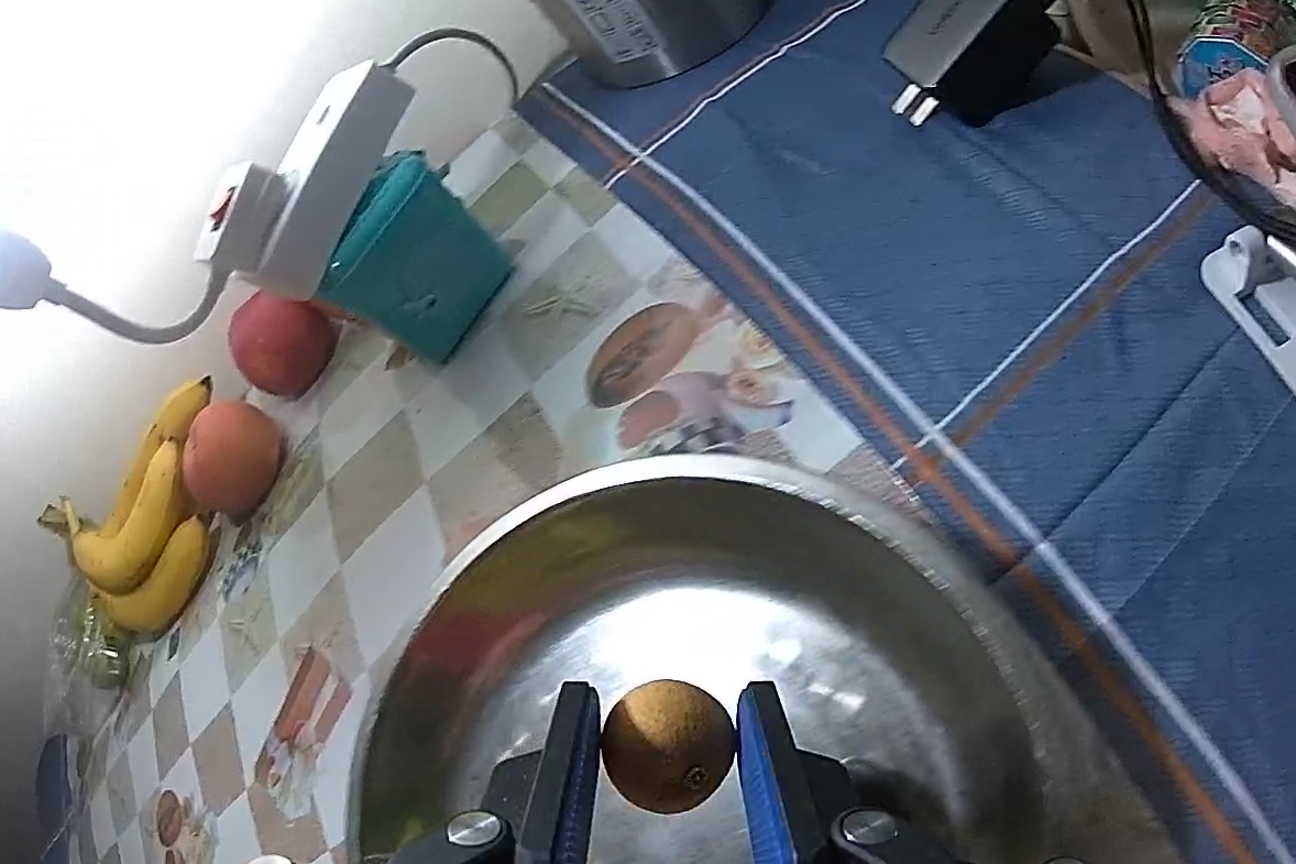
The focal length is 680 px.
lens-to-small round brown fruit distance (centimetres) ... 11.8
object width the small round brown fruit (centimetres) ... 2.5
